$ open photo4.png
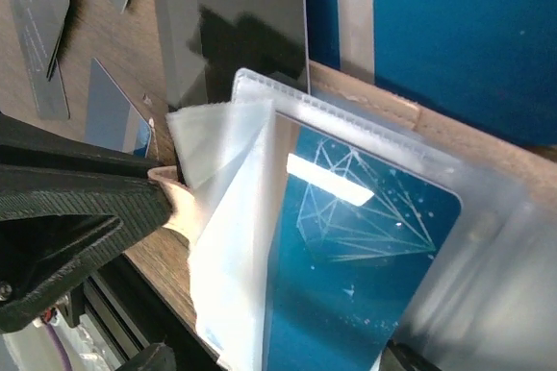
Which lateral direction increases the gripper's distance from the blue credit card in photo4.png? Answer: left
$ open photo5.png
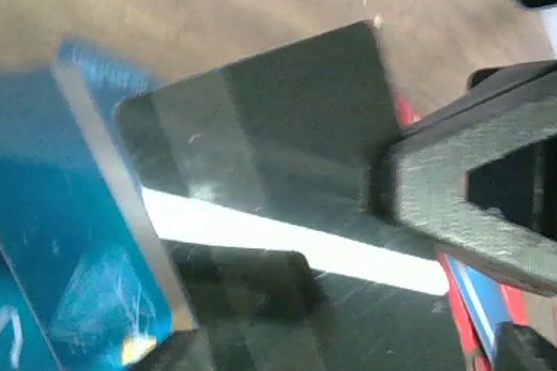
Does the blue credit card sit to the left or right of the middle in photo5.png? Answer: left
